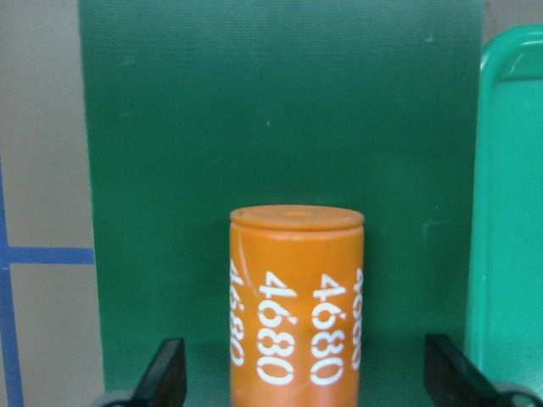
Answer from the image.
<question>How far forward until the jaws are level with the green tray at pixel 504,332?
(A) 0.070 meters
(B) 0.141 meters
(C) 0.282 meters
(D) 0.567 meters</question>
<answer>A</answer>
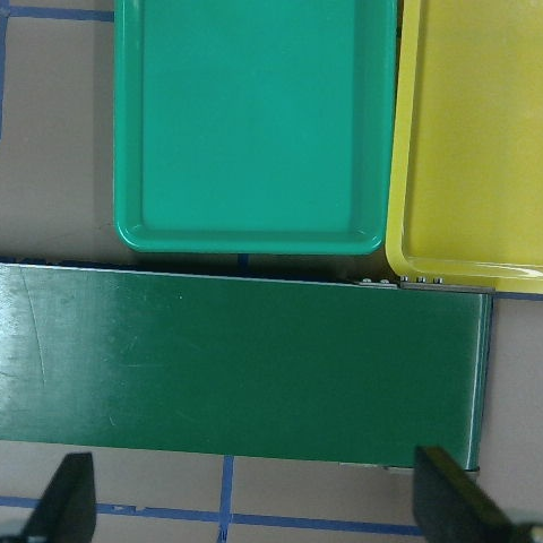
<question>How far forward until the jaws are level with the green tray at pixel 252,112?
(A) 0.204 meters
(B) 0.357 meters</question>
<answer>B</answer>
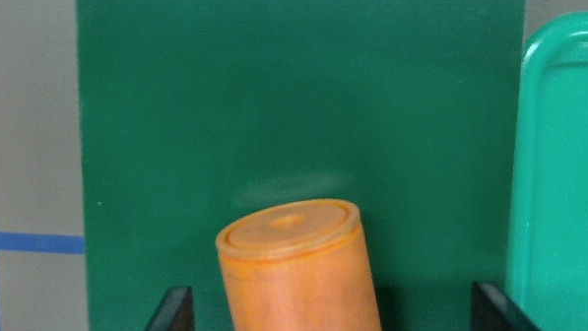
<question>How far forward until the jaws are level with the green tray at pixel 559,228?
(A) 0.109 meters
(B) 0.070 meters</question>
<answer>B</answer>
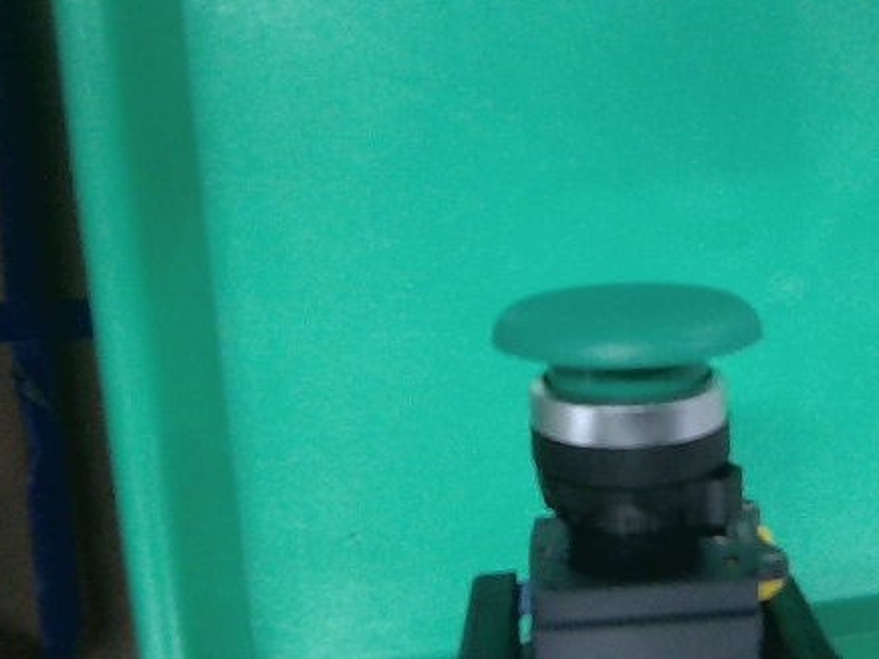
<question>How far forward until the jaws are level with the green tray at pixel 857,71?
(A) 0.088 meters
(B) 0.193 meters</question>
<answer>A</answer>
